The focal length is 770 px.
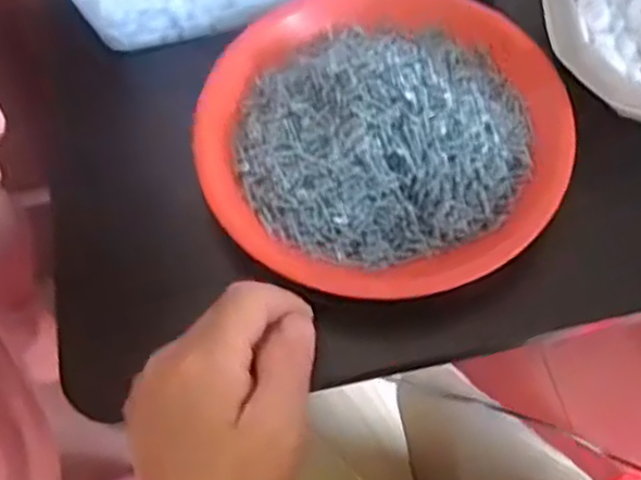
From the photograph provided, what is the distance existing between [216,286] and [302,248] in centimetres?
17.2

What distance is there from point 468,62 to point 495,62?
0.61 inches

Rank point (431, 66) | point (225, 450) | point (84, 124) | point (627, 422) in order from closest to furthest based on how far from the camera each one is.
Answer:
point (225, 450), point (431, 66), point (84, 124), point (627, 422)

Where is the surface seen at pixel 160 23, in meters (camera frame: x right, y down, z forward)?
(-0.093, -0.126, 0.461)

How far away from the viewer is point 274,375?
0.315 metres

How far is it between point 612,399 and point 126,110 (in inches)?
32.19

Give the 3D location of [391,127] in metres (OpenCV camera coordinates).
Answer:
(0.036, -0.057, 0.391)

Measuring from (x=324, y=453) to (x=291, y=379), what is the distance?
219 mm

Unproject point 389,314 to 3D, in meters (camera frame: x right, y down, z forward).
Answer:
(0.038, 0.042, 0.423)

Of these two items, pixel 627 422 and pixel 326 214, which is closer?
pixel 326 214

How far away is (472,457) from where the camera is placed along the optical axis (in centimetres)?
55.8

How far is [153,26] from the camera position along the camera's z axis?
46.1cm

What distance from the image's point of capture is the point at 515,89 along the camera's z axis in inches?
16.66

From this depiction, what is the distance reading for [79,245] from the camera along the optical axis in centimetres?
50.7

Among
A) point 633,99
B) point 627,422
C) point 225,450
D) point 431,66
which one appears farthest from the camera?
point 627,422

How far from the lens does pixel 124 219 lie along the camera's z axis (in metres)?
0.520

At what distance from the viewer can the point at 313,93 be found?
413 mm

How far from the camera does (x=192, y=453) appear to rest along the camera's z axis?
0.302 m

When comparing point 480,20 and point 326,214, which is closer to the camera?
point 326,214

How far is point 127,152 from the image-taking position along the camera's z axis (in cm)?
51.1

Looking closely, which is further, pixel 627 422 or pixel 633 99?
pixel 627 422

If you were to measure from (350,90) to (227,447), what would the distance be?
0.196 metres

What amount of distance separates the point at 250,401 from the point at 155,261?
24.7 centimetres
